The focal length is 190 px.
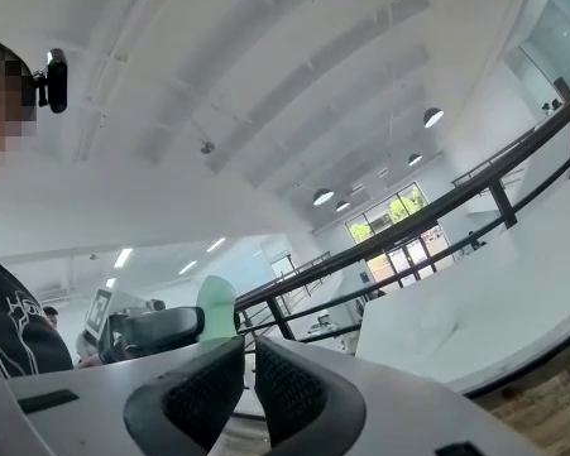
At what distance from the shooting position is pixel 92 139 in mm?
1666

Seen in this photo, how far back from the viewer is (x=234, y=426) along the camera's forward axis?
3.969 feet

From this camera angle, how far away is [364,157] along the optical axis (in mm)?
6839

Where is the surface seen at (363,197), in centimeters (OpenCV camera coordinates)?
(318.6, -125.0, 770.7)

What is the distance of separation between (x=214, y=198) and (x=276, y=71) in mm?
2883

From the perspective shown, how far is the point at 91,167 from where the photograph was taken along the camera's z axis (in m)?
1.906

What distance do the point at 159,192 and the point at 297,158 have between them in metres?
3.856

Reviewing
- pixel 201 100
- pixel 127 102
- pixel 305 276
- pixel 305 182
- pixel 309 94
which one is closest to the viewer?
pixel 305 276

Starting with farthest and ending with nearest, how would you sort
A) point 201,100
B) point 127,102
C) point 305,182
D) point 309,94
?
point 305,182
point 309,94
point 201,100
point 127,102

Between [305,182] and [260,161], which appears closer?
[260,161]

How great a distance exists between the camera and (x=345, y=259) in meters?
1.062

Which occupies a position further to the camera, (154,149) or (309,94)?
(309,94)

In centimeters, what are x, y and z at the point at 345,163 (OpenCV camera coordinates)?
(219.4, -231.1, 677.9)

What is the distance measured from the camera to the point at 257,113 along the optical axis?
3.600 m

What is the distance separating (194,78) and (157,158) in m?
1.487

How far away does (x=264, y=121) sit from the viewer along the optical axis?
147.10 inches

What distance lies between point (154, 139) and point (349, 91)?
13.959 ft

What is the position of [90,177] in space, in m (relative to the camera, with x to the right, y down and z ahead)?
(-2.722, -0.823, 1.877)

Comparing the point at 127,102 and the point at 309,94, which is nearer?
the point at 127,102

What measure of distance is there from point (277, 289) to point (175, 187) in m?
3.158

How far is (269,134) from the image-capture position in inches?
169.74

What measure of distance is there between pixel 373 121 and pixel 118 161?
6402mm

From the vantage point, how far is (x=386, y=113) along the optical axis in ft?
16.716
